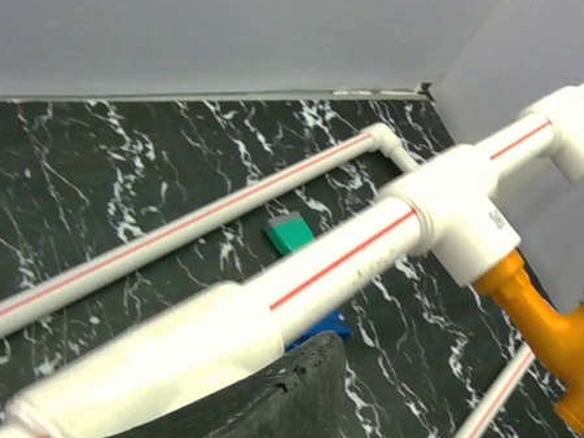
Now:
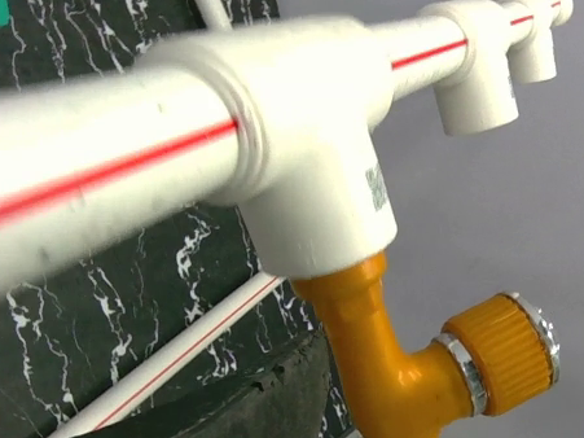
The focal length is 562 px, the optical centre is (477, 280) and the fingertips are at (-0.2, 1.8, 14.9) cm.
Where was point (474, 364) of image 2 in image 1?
out of view
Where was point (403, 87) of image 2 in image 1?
[506, 168]
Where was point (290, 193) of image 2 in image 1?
[452, 237]
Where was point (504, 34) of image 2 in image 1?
out of view
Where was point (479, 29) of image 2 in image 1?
[556, 111]
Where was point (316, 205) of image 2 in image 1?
[466, 238]
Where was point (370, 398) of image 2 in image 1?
[548, 352]
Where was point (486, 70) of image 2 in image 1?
[570, 133]
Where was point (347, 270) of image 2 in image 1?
[496, 267]
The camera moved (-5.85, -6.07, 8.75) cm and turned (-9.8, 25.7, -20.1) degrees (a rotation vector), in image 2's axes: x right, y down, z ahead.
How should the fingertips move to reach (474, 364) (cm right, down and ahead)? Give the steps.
In image 1: out of view, so can't triangulate
Estimated depth ≈ 18.0 cm
Right of the camera = (x - centre x) × depth / focal length = (474 - 477) × 18.0 / 562 = -0.1 cm
Down from the camera = (y - centre y) × depth / focal length = (364 - 280) × 18.0 / 562 = 2.7 cm
Offset = (right, down, depth) - fingertips = (-0.1, 2.7, 18.0) - (-0.2, 1.8, 14.9) = (0.1, 0.9, 3.1) cm
Between the fingers? no
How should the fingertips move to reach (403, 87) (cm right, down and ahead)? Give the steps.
In image 1: (506, 168)
Lens distortion: small
Without the rotation = (506, 168) rotated by (9.8, -25.7, 20.1) degrees = (303, 24)
Shift in x = 303 - 403 = -100 px
Pixels from centre = 303 - 477 = -174 px
Depth = (focal length × move right - pixels from centre × move ahead) / shift = (562 × (-5.85) - (-174) × 8.75) / (-100) = (-3287.7 - (-1522.5)) / (-100) = -1765.2 / (-100) = 17.7 cm
Right of the camera = (x - centre x) × depth / focal length = (403 - 477) × 17.7 / 562 = -2.3 cm
Down from the camera = (y - centre y) × depth / focal length = (87 - 280) × 17.7 / 562 = -6.1 cm
Offset = (right, down, depth) - fingertips = (-2.3, -6.1, 17.7) - (-0.2, 1.8, 14.9) = (-2.1, -7.9, 2.8) cm
Between the fingers? no
